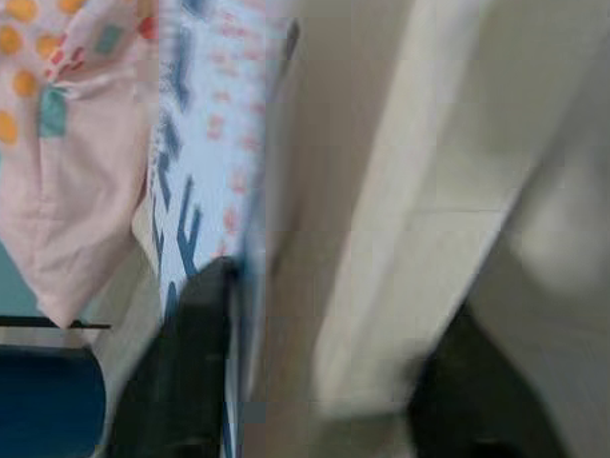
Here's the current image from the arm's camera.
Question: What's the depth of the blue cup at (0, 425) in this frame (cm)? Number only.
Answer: 89.3

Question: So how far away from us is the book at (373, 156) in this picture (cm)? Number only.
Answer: 7.2

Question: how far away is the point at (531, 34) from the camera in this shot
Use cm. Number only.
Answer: 6.3

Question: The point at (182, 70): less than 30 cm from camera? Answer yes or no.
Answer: Yes

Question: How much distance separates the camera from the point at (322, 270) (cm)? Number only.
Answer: 8.3

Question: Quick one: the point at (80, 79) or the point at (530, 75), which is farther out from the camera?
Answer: point at (80, 79)

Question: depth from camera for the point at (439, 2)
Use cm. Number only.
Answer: 6.4

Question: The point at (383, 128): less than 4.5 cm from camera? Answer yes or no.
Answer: No

